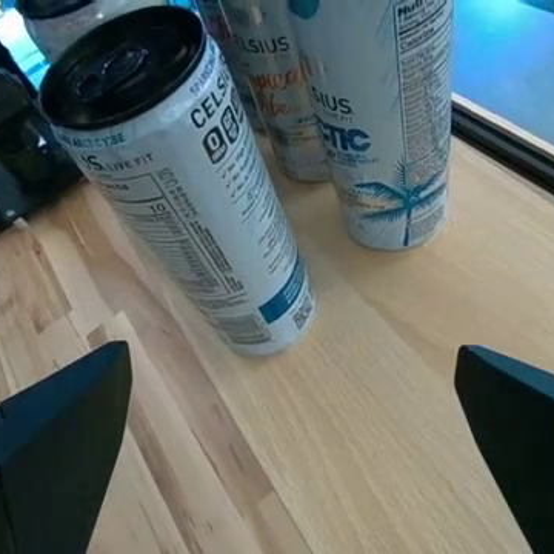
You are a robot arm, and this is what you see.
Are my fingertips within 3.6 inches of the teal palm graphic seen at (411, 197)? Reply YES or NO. NO
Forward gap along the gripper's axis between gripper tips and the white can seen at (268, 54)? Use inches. 6
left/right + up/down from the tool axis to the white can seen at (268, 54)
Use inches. left by 0, up by 3
